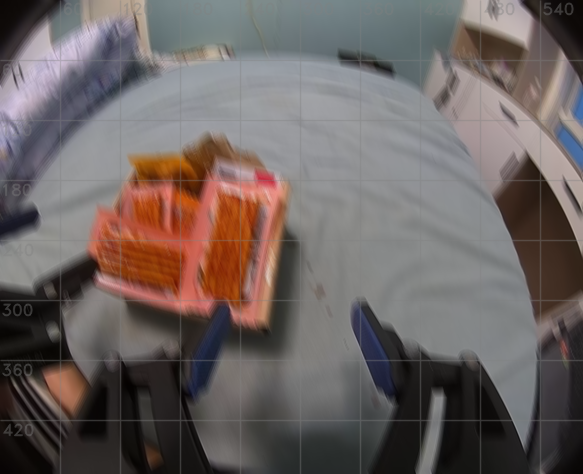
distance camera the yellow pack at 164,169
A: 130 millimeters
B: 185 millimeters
B
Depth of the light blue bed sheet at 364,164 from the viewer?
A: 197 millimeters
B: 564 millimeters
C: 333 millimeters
C
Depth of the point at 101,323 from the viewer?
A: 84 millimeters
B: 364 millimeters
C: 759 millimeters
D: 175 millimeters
D
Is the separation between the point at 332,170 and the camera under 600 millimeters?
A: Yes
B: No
A
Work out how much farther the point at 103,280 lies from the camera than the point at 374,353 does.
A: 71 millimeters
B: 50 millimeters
A
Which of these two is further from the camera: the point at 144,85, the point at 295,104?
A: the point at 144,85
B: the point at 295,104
A
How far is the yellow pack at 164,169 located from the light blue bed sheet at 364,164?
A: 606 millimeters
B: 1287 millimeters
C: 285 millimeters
C
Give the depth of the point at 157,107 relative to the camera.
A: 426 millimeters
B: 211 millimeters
A
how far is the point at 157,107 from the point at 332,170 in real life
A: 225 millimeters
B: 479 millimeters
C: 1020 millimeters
B
